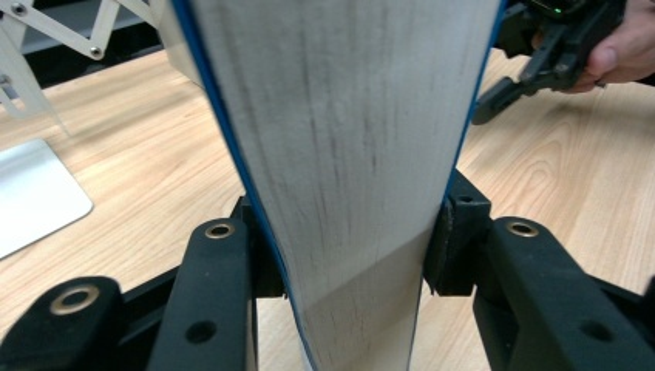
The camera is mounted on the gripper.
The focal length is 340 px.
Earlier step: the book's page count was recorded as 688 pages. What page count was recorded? The recorded page count was 688 pages.
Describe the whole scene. A black two-jawed gripper holds a thick book with blue covers, its pale page edges facing the camera. Below is a light wood-grain surface, with a silvery flat object and a white folding linkage on the left. At the upper right, a hand is next to another black gripper-like device.
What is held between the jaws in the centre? A thick book with blue covers
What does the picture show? A black gripper is holding a thick blue-covered book above a light wooden surface.
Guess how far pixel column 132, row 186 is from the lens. 265mm.
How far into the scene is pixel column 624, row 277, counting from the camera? 201mm.
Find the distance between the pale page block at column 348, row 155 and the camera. 55mm.
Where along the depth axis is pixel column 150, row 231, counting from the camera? 232mm.
